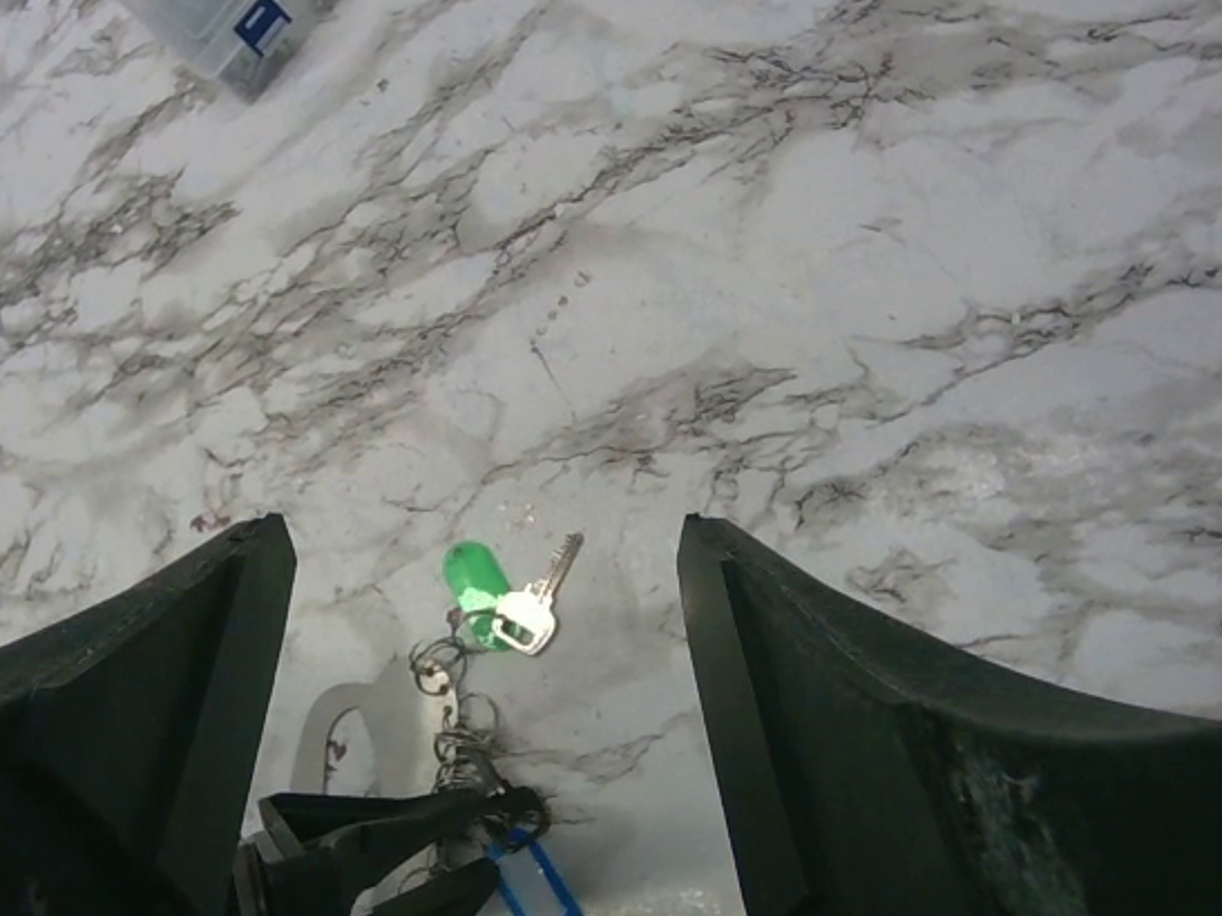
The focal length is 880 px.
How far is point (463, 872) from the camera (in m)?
0.325
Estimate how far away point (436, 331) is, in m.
0.409
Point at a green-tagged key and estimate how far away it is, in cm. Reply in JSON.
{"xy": [474, 577], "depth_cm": 37.1}
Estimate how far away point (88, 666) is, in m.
0.085
